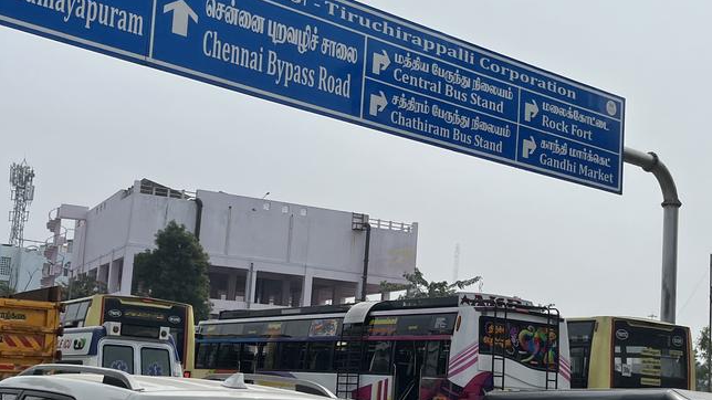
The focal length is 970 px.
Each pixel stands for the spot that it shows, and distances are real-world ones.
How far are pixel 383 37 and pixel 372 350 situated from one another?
9.14 meters

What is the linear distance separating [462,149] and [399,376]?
23.9 ft

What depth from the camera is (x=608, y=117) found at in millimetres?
14532

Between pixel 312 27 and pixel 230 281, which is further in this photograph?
pixel 230 281

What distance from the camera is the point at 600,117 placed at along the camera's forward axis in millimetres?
14448

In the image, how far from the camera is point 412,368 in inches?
730

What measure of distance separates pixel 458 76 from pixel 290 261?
4788 cm

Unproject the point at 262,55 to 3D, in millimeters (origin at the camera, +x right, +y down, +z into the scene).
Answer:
(-1048, -1616, 11035)

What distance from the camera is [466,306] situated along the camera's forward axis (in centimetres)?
1771

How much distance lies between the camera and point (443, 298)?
1840 cm

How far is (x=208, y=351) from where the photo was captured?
87.5 ft

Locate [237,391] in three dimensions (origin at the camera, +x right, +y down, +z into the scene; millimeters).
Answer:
(-544, 879, 4390)

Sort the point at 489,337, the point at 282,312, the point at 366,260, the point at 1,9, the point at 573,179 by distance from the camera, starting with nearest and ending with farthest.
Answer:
the point at 1,9
the point at 573,179
the point at 489,337
the point at 282,312
the point at 366,260

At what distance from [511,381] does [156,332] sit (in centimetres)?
677

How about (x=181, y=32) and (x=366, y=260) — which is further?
(x=366, y=260)

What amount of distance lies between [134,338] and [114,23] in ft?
29.9

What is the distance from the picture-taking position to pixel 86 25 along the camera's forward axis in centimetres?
976

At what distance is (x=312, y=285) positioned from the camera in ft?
204

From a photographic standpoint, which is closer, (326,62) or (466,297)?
(326,62)

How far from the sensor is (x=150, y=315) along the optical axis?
60.7 ft

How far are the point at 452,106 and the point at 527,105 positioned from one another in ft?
4.71

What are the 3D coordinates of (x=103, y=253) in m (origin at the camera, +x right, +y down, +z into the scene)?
(-16.26, 3.48, 62.52)

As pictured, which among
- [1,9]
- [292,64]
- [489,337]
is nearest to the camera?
[1,9]
